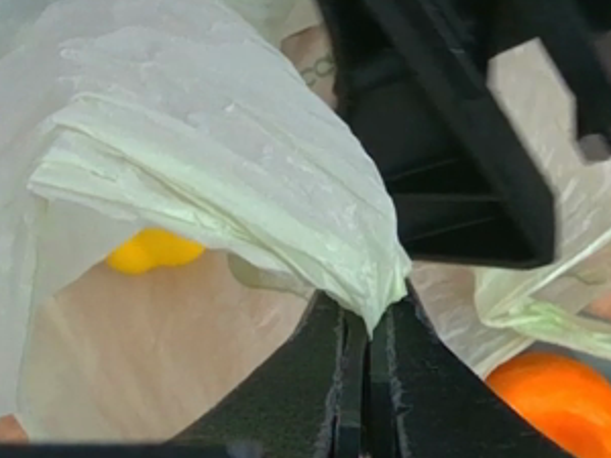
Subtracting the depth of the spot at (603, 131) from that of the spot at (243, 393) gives -4.0 in.
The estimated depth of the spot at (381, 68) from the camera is 7.4 in.
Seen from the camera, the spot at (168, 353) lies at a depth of 14.3 in.
